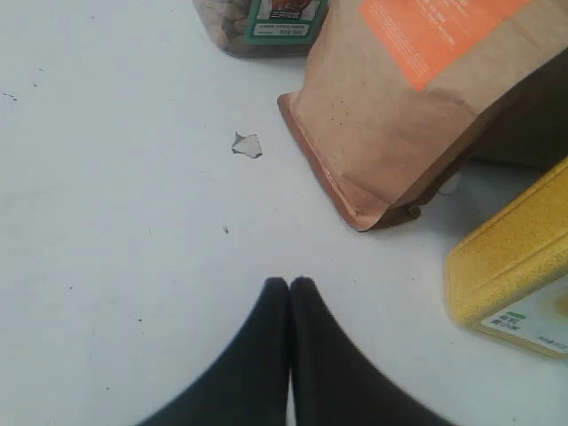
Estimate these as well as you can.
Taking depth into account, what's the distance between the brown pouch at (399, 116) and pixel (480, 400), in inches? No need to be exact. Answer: 6 inches
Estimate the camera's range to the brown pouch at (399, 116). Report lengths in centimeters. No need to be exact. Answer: 23 centimeters
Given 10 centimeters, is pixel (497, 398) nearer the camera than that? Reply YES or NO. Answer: NO
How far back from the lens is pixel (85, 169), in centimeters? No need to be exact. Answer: 25 centimeters
